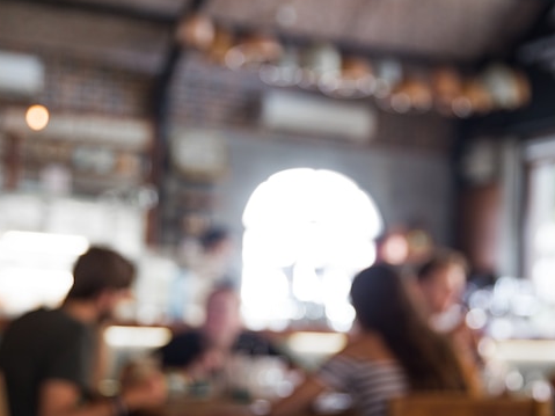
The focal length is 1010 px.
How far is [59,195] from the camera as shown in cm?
823

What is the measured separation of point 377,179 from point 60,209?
3.29 metres

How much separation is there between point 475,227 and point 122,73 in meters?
3.75

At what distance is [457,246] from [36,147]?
4.29 m

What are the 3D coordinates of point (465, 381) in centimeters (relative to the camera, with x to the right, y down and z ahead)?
(59, 55, 317)

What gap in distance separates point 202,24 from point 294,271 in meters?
3.19

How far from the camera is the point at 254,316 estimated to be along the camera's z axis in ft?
31.1

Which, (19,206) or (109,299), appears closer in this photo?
(109,299)

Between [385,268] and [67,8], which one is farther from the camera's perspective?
[67,8]

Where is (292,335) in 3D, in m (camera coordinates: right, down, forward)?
(0.09, 0.76, 6.02)

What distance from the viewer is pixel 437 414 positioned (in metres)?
2.42

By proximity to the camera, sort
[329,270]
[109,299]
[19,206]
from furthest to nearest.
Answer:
[329,270], [19,206], [109,299]

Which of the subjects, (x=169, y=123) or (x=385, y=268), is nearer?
(x=385, y=268)

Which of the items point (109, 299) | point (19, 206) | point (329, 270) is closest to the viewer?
point (109, 299)

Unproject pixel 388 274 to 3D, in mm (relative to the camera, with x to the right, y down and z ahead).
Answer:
(361, 215, 3283)

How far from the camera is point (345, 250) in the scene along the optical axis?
10.2 m

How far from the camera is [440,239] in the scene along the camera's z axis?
10.3 m

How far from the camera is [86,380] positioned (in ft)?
9.49

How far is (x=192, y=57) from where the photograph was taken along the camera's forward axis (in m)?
9.15

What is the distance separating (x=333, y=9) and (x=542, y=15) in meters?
2.06

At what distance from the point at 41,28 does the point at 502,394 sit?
6.18 meters

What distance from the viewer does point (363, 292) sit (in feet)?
10.8

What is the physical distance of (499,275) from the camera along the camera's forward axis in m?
9.55
